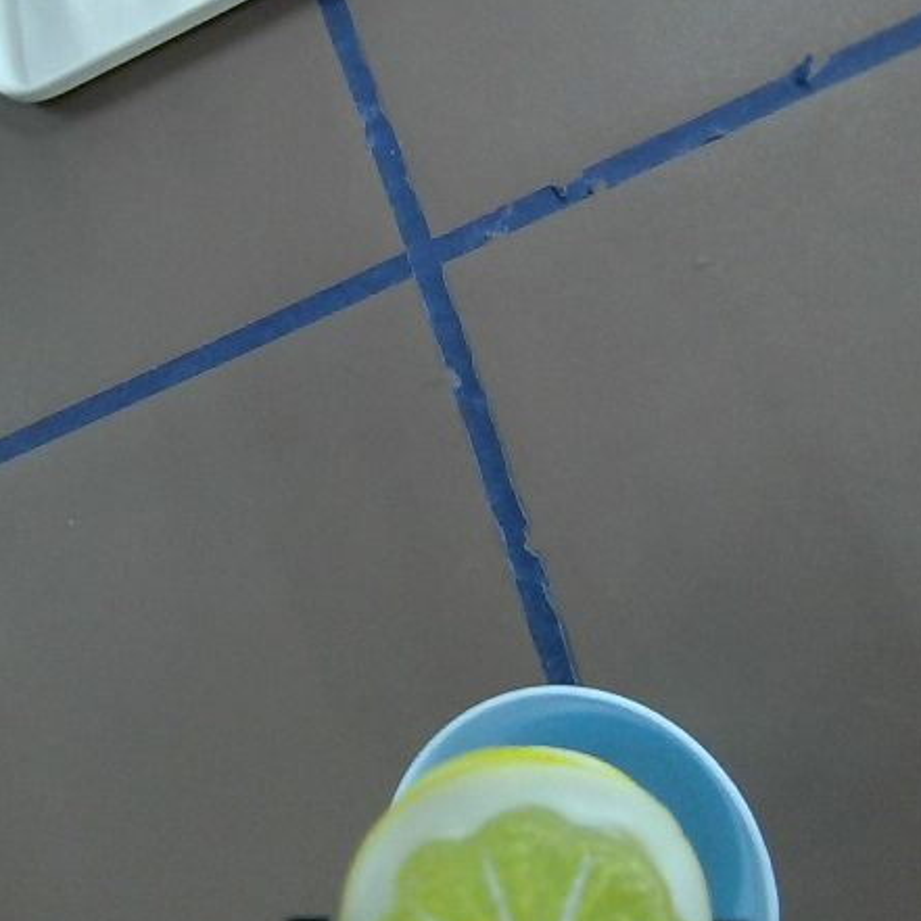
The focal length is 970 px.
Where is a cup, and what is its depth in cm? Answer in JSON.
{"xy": [592, 721], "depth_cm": 20.5}
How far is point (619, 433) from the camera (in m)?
0.287
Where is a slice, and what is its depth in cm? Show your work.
Location: (518, 846)
Edge pixels: (362, 846), (690, 846)
Size in the image = 690 - 362 = 328 px
Physical size ≈ 4.7 cm
Distance from the camera = focal length * physical size / size in the image = 970 * 4.7 / 328 = 13.9 cm
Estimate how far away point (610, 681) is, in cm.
27.3
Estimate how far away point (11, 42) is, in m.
0.406
